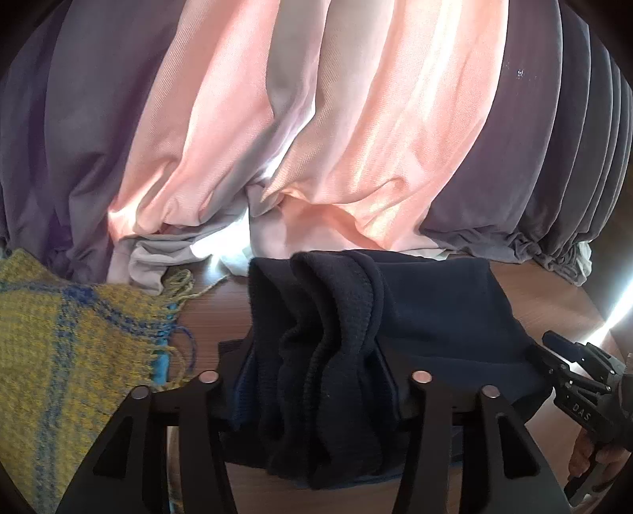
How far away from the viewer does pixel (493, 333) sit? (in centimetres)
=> ~14.6 centimetres
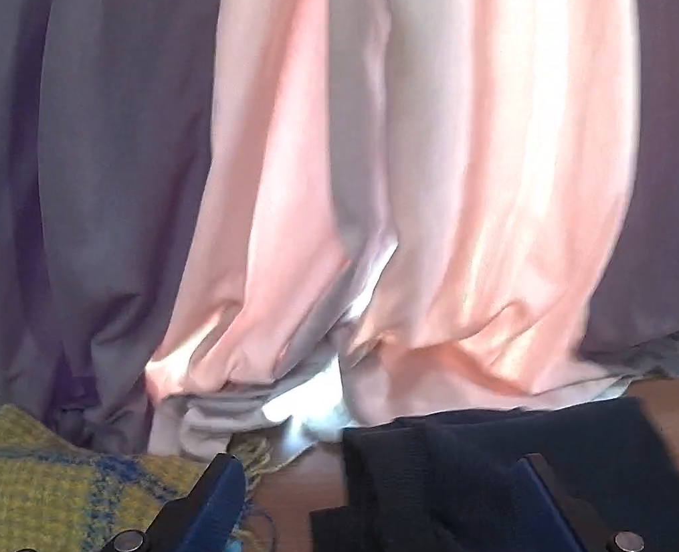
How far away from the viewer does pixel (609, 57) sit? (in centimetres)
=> ~25.2 centimetres
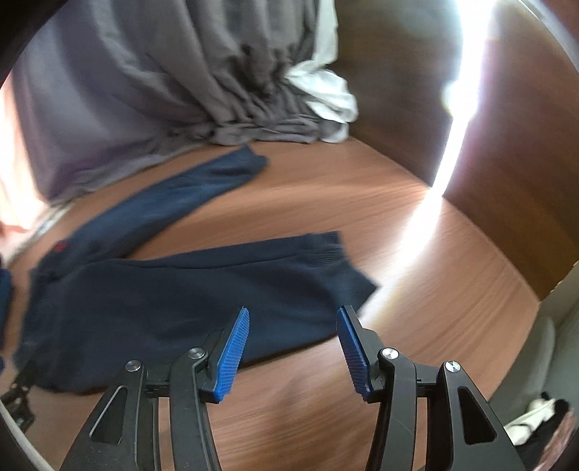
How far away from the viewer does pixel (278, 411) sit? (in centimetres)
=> ~11.4 centimetres
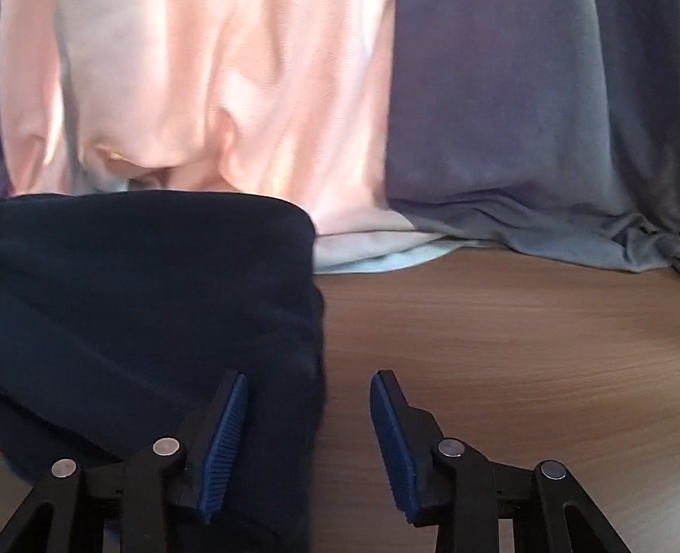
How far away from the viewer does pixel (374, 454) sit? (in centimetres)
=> ~22.7 centimetres
